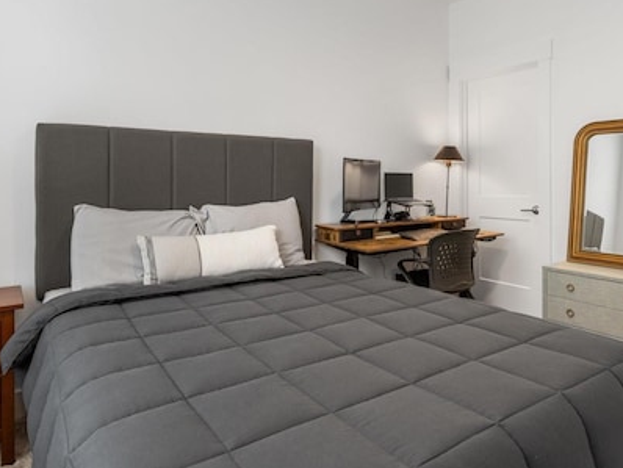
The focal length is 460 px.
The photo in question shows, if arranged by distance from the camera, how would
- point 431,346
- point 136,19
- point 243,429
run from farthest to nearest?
point 136,19, point 431,346, point 243,429

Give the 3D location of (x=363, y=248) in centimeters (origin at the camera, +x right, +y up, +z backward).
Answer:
(36, -8, -310)

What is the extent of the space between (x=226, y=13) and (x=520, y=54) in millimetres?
2404

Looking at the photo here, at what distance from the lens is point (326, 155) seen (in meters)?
3.53

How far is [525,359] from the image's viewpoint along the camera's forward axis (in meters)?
1.39

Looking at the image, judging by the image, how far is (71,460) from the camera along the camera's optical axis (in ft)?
3.54

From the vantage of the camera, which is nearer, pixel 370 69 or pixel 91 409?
pixel 91 409

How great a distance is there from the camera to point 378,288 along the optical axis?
2.25 meters

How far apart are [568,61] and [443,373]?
306cm

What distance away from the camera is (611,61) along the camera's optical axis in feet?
9.96

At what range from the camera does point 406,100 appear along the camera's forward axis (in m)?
3.95

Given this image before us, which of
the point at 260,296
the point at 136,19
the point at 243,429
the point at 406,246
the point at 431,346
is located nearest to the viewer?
the point at 243,429

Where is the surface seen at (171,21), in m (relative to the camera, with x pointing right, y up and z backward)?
(-0.87, 1.33, -2.75)

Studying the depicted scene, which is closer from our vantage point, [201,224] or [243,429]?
[243,429]

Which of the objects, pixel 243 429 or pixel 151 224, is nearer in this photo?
pixel 243 429

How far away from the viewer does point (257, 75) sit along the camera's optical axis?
3.11 metres

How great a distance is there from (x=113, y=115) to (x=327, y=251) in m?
1.79

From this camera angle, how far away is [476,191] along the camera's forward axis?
13.7 feet

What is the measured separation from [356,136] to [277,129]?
0.75 metres

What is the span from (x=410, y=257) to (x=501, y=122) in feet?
4.73

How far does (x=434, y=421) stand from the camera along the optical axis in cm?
107

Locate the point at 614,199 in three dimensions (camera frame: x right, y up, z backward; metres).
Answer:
(2.13, 0.25, -3.08)

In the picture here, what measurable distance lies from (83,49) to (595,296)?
3.43 m
